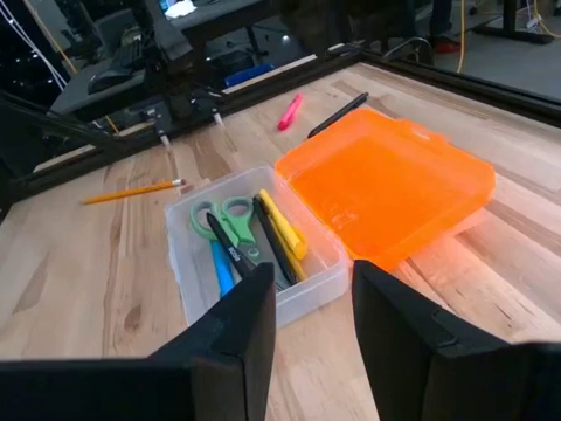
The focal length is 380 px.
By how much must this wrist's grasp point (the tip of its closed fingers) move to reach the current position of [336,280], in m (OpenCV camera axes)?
(0.032, 0.034, 0.175)

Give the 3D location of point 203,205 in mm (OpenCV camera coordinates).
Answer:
(-87, -6, 431)

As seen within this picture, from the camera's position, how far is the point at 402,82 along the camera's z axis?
0.614 metres

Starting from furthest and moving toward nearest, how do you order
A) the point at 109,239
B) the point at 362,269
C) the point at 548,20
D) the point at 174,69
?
the point at 548,20, the point at 174,69, the point at 109,239, the point at 362,269

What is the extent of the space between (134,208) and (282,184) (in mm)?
239

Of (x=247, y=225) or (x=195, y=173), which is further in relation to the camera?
(x=195, y=173)

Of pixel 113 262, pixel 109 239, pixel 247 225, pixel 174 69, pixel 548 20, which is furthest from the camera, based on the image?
pixel 548 20

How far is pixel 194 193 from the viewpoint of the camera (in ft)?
1.432

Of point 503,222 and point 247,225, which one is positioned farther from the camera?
point 247,225

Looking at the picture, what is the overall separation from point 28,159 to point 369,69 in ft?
2.343

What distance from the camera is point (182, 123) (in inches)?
28.04

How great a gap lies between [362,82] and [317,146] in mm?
272

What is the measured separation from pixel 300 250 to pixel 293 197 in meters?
0.063

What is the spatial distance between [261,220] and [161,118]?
45.3 cm

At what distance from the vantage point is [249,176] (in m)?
0.446

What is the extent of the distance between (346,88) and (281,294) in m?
0.494

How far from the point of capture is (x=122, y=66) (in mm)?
1034

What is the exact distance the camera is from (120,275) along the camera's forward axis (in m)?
0.414

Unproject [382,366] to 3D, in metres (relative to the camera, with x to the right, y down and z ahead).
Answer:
(0.021, 0.033, 0.079)

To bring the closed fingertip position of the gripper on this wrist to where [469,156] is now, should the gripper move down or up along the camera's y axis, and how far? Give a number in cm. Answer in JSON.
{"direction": "up", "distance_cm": 6.4}

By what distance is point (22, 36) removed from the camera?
9.272 ft

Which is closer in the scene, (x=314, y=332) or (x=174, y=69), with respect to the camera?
(x=314, y=332)

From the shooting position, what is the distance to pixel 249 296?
0.261ft

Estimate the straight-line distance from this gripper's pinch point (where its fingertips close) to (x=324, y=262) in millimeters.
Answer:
224

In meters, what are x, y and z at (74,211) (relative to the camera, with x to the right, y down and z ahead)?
(-0.322, 0.001, 0.583)

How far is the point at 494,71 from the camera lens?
2517 millimetres

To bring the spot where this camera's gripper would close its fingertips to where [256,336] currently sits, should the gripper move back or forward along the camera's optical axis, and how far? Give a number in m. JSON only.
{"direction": "back", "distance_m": 0.043}
